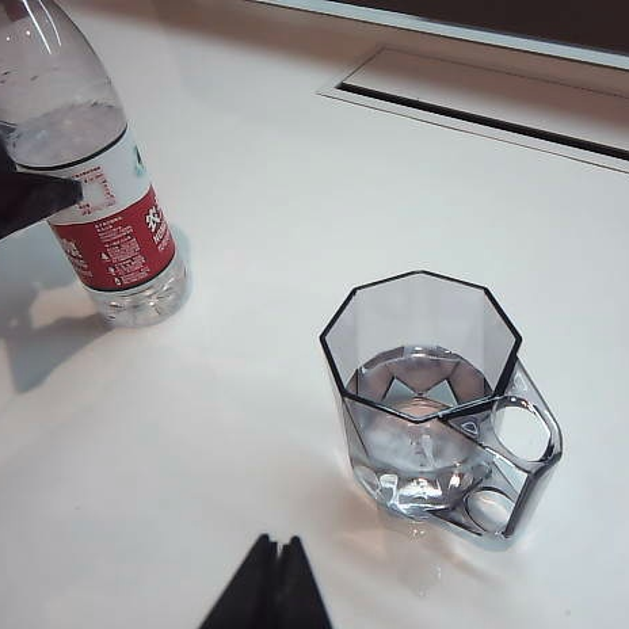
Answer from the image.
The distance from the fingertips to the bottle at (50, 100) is 26.6 cm.
